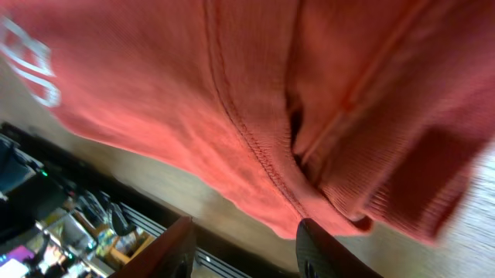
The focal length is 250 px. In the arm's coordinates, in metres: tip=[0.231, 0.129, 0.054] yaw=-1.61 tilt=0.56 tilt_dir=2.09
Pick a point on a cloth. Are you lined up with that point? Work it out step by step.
Cloth: pixel (315, 100)
Where the gripper would land: (291, 151)
Error right in the image ~ 0.005 m
Error up in the image ~ 0.027 m
Image right, in the arm's axes = (cos(yaw), sin(yaw)) = (cos(-1.61), sin(-1.61)) = (-0.039, -0.999)
Image up, in the arm's axes = (-sin(yaw), cos(yaw)) = (0.999, -0.039)
Move = error right * image right + error up * image up = 0.005 * (-0.039, -0.999) + 0.027 * (0.999, -0.039) = (0.027, -0.006) m
New position = tip + move = (0.231, 0.129) + (0.027, -0.006) = (0.258, 0.123) m
Distance to move = sqrt(0.027**2 + (-0.006)**2) = 0.028 m
Lined up (within 0.02 m)? 0.028 >= 0.02, so no
